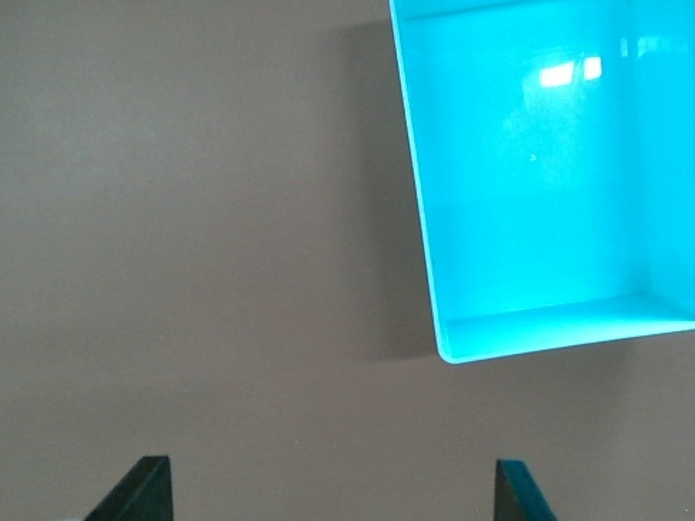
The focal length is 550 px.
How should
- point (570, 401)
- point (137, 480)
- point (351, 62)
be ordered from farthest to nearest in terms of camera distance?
1. point (570, 401)
2. point (351, 62)
3. point (137, 480)

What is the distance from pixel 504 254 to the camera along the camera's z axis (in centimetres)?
55.2

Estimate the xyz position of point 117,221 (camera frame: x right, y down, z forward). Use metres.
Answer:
(-0.234, -0.039, 0.574)

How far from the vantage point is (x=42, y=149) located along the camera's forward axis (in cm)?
56.8

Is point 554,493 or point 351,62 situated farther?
point 554,493

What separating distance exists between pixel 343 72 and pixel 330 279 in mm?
204

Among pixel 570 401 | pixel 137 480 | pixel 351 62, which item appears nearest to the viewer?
pixel 137 480

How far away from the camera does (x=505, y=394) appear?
57.3 centimetres

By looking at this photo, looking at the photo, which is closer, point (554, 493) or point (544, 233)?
point (544, 233)

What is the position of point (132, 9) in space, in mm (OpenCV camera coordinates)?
(-207, -241, 542)

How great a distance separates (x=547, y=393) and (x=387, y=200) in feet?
0.865

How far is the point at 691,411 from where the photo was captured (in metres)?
0.562

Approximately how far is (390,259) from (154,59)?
30.2 centimetres

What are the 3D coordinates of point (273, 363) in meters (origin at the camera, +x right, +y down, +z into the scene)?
(-0.078, 0.109, 0.585)

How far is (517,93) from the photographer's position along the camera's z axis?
1.732 ft

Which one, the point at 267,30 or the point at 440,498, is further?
the point at 440,498

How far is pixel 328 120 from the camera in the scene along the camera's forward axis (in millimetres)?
545

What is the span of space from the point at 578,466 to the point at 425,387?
189 mm

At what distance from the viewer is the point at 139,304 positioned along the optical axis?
0.586 meters

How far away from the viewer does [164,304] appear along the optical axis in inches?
22.98

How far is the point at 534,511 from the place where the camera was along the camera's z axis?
0.116 meters

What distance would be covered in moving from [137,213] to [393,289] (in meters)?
0.271

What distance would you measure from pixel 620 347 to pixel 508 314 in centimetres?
12.4
